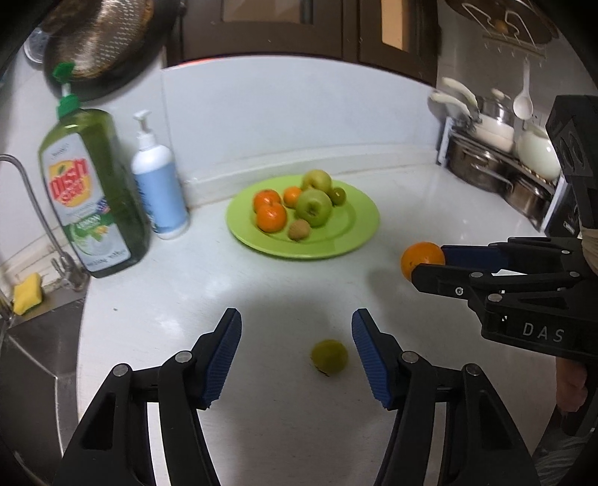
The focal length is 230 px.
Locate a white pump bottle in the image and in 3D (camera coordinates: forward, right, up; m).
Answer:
(159, 186), at (0.249, -0.175, 0.086)

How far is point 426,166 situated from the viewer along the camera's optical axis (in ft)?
1.856

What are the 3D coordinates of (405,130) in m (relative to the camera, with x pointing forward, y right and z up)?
(0.491, 0.290, 0.324)

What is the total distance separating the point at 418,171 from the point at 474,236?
0.291m

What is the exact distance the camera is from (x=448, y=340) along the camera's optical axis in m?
0.182

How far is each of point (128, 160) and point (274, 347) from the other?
13.82 inches

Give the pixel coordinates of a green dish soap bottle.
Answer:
(89, 190)

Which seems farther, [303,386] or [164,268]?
[164,268]

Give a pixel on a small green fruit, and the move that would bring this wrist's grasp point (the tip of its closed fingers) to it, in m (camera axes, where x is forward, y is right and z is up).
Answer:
(329, 355), offset (0.033, 0.026, -0.044)

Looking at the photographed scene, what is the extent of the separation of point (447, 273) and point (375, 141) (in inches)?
18.48

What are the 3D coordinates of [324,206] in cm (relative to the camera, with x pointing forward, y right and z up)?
(29.1, 3.8, 6.2)

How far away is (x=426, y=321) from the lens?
202mm

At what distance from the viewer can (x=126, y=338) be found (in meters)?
0.181

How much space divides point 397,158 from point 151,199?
556mm

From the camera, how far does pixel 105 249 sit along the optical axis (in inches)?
8.67

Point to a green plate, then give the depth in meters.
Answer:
(358,228), 0.297 meters

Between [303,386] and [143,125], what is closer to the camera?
[303,386]

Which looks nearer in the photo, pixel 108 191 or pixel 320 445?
pixel 320 445

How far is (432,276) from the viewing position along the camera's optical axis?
0.122 m

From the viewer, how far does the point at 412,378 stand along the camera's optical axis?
62mm

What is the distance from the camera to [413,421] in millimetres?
45
